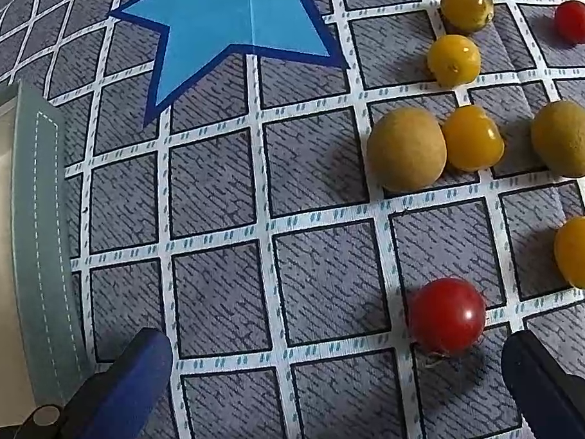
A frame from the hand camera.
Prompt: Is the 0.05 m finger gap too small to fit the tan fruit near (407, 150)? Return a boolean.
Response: false

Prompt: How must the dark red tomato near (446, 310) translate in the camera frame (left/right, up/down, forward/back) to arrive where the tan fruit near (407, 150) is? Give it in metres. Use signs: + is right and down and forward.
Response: [-0.010, -0.045, 0.009]

